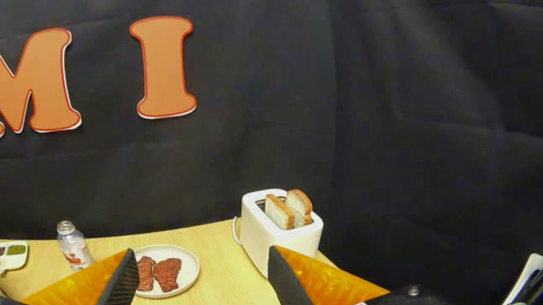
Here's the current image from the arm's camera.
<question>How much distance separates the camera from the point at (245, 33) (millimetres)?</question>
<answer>702</answer>
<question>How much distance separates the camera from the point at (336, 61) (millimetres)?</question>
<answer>875</answer>
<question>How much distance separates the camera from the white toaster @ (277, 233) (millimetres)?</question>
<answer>492</answer>
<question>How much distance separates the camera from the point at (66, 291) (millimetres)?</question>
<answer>76</answer>
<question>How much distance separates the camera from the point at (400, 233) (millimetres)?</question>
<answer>766</answer>
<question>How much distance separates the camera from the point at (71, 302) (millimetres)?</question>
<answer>70</answer>
